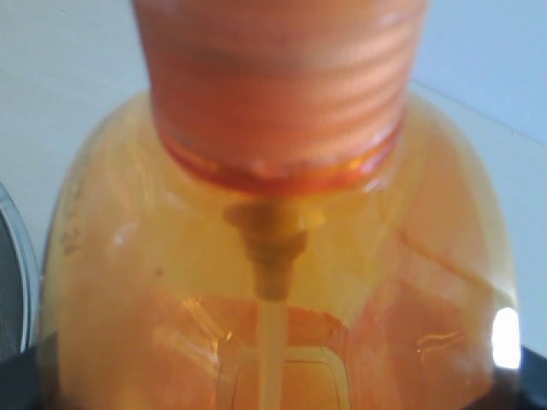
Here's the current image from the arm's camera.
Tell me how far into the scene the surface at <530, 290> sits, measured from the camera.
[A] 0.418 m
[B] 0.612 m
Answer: A
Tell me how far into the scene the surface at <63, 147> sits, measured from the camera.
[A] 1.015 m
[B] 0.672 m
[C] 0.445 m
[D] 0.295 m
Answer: D
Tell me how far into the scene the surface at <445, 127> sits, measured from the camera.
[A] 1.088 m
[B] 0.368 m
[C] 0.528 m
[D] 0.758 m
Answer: C
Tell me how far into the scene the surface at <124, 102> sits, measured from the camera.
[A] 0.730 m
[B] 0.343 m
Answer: B
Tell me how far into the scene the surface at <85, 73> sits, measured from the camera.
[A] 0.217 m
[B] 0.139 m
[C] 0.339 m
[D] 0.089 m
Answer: C
